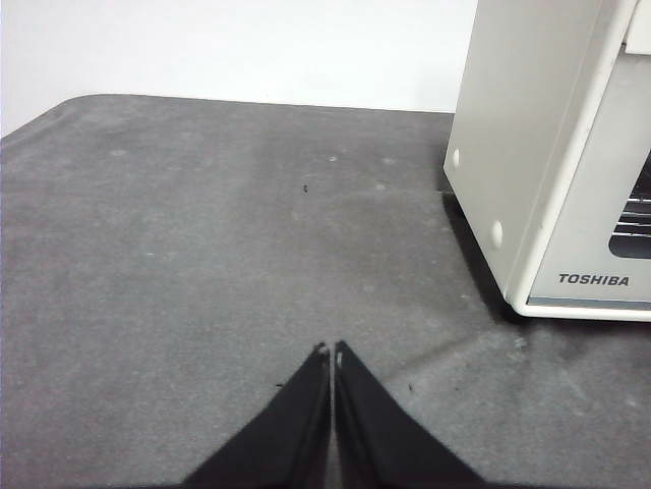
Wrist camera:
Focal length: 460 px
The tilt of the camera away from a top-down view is 57°.
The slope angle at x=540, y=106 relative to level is 89°.
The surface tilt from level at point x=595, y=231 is 87°.
